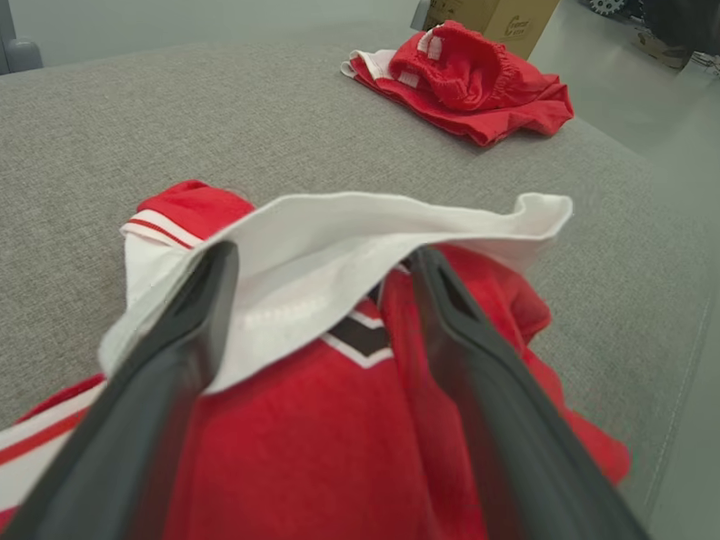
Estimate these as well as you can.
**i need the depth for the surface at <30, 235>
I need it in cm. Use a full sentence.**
The surface at <30, 235> lies at roughly 18.1 cm from the camera.

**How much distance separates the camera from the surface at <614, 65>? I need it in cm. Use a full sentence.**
From where the picture was taken, the surface at <614, 65> is about 198.2 cm away.

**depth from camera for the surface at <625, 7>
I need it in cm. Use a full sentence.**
The estimated depth of the surface at <625, 7> from the camera is 220.4 cm.

